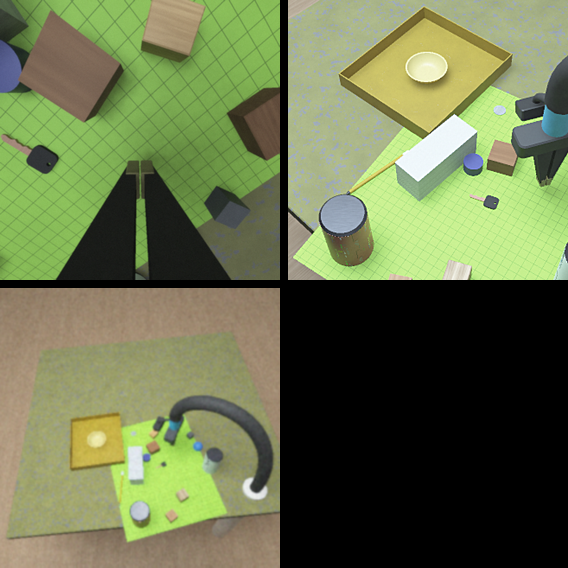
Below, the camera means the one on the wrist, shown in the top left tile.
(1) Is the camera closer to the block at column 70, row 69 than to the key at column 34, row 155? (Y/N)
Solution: Y
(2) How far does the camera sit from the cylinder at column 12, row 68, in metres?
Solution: around 0.108 metres
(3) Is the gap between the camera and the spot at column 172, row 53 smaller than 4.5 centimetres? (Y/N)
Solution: N
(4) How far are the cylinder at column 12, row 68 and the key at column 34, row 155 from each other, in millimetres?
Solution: around 75 millimetres
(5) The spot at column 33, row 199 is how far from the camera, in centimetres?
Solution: around 16.3 centimetres
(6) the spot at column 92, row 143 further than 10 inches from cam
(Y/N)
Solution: N
